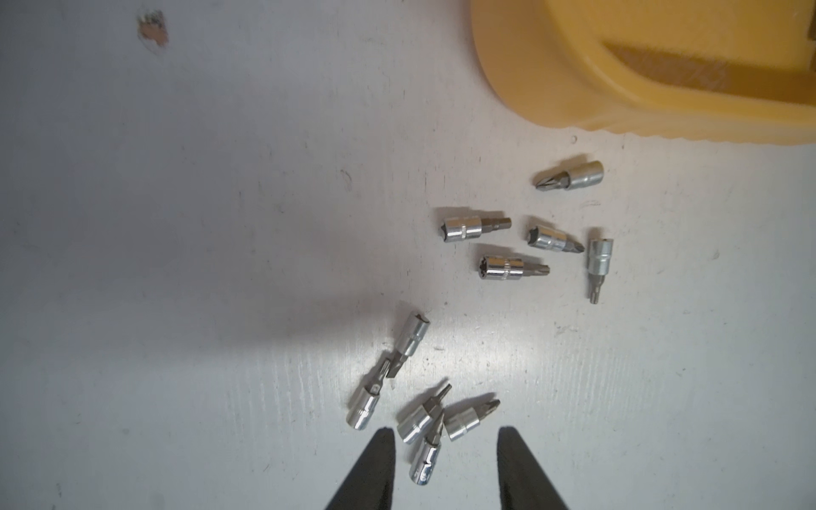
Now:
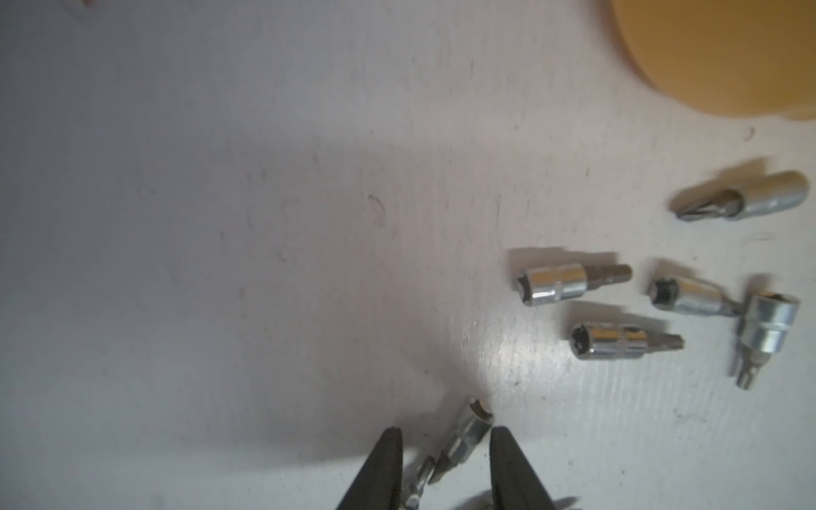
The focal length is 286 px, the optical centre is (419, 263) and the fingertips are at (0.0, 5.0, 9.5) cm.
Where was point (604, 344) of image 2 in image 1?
[496, 268]
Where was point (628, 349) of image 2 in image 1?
[511, 271]
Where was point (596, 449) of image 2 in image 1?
[505, 353]
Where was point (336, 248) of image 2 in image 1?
[319, 205]
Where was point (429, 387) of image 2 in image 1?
[384, 306]
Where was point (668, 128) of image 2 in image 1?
[526, 134]
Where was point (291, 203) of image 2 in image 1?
[289, 173]
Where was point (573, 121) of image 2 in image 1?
[468, 128]
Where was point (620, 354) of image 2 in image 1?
[506, 275]
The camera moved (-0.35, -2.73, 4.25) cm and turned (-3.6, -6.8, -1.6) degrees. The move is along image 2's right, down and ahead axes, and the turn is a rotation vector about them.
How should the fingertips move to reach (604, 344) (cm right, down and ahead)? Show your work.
Match in image 1: (496, 268)
Lens distortion: small
Corrected for the turn = (496, 268) rotated by (3.6, 6.8, 1.6) degrees = (534, 253)
Disparity in y = 253 - 344 = -91 px
Pixels from centre = 253 - 263 = -10 px
Depth = (focal length × move down - pixels from centre × move ahead) / disparity = (286 × (-2.73) - (-10) × 4.25) / (-91) = (-780.78 - (-42.5)) / (-91) = -738.28 / (-91) = 8.1 cm
Right of the camera ≈ 5.3 cm
Down from the camera ≈ 2.1 cm
Offset = (right, down, depth) - fingertips = (5.3, 2.1, 8.1) - (0.0, 5.0, 9.5) = (5.3, -2.9, -1.4) cm
Would the fingertips close on that exact spot? no
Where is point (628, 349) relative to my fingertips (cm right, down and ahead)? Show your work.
Match in image 1: (511, 271)
Lens distortion: small
Corrected for the turn = (511, 271) rotated by (3.6, 6.8, 1.6) degrees = (550, 256)
Disparity in y = 256 - 349 = -93 px
Pixels from centre = 256 - 263 = -7 px
Depth = (focal length × move down - pixels from centre × move ahead) / disparity = (286 × (-2.73) - (-7) × 4.25) / (-93) = (-780.78 - (-29.75)) / (-93) = -751.03 / (-93) = 8.1 cm
Right of the camera = (x - centre x) × depth / focal length = (628 - 419) × 8.1 / 286 = 5.9 cm
Down from the camera = (y - centre y) × depth / focal length = (349 - 263) × 8.1 / 286 = 2.4 cm
Offset = (right, down, depth) - fingertips = (5.9, 2.4, 8.1) - (0.0, 5.0, 9.5) = (5.9, -2.6, -1.4) cm
Would the fingertips close on that exact spot? no
